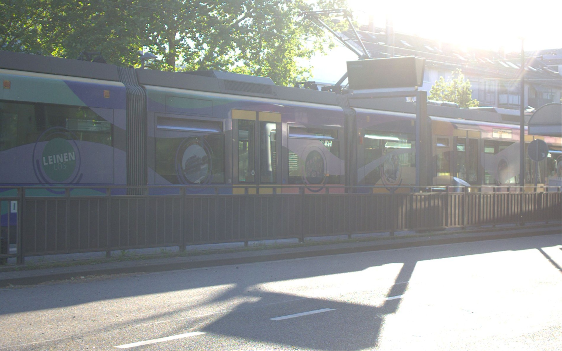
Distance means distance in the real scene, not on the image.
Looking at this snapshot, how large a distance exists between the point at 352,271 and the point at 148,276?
10.00ft

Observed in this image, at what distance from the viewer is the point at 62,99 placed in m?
16.0

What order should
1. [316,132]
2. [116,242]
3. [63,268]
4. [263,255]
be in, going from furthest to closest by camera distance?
[316,132], [263,255], [116,242], [63,268]

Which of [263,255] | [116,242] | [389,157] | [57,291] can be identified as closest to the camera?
[57,291]

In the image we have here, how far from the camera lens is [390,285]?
1276 centimetres

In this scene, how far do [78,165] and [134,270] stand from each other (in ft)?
12.7

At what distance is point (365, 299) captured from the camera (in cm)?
1136

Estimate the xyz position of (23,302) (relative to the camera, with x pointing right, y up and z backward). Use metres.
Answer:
(-2.70, -1.37, -10.57)

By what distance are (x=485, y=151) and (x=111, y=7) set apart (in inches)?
687

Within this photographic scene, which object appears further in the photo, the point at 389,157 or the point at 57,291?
the point at 389,157

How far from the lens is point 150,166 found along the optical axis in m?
17.4

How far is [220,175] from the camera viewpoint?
18888mm

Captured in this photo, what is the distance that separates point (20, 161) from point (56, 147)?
2.40ft

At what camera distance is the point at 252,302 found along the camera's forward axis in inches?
434

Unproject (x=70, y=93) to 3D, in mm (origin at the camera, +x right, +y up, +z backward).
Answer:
(-3356, 1262, -16139)

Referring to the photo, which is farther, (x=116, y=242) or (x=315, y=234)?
(x=315, y=234)

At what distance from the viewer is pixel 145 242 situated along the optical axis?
13.8 meters

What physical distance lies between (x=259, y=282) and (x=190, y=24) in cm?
2469

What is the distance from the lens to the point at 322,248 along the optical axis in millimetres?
16718

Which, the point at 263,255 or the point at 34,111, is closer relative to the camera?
the point at 263,255

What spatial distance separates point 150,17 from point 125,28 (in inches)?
56.8

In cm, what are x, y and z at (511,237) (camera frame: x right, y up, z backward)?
(491, -139, -2125)

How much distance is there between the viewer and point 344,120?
2207 cm
